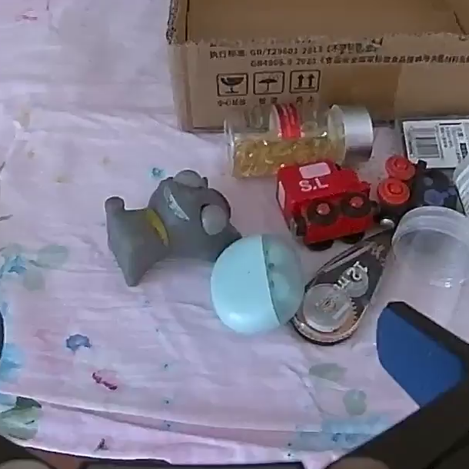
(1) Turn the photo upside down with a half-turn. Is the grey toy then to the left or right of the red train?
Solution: Right.
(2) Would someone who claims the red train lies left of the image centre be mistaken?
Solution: Yes.
